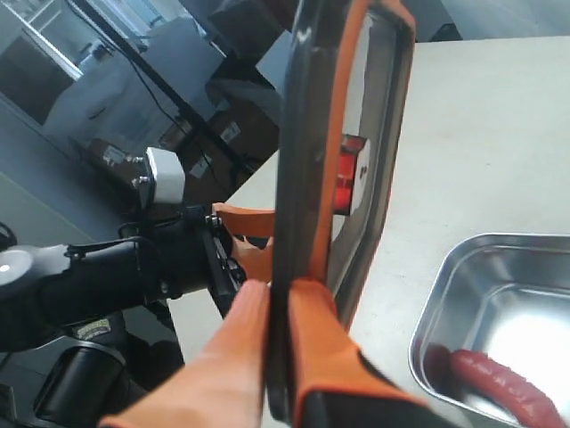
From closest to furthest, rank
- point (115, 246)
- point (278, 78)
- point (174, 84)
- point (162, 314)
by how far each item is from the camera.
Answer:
point (115, 246)
point (162, 314)
point (278, 78)
point (174, 84)

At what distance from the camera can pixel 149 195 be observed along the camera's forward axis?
1.075 feet

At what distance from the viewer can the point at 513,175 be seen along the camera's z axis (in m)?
0.503

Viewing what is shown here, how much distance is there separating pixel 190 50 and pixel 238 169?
2.201 ft

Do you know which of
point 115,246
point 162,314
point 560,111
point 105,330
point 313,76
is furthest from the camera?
point 162,314

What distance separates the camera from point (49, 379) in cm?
45.4

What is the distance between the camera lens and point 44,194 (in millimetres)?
1521

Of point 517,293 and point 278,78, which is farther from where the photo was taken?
point 278,78

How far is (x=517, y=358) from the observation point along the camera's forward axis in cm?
36.3

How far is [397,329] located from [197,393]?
16.75 inches

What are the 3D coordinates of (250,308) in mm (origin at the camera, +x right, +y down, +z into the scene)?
(-7, 25, 97)

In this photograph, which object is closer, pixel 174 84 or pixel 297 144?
pixel 297 144

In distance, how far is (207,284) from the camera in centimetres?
36.0

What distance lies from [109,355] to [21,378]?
8.3 cm

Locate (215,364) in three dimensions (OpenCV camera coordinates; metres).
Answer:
(-0.012, 0.029, 0.076)

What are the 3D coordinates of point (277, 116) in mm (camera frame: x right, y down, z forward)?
(-28, -339, 1886)

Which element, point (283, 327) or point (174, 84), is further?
point (174, 84)

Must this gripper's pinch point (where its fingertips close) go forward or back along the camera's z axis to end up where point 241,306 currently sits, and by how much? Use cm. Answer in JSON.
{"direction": "back", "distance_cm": 2.2}

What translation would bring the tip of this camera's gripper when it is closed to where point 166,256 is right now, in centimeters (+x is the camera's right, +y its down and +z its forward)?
(-9.3, 1.7, 23.1)

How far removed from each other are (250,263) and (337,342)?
26.7cm

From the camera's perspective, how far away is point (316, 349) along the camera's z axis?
82mm

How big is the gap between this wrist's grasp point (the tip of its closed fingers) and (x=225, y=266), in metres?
0.233

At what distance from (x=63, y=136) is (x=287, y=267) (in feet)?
6.678

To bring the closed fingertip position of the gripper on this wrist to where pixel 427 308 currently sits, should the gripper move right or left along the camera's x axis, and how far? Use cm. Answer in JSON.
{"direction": "right", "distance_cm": 12.3}

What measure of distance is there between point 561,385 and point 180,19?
2008 mm

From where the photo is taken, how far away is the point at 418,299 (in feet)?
1.532

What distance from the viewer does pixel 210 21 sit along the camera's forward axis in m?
2.223
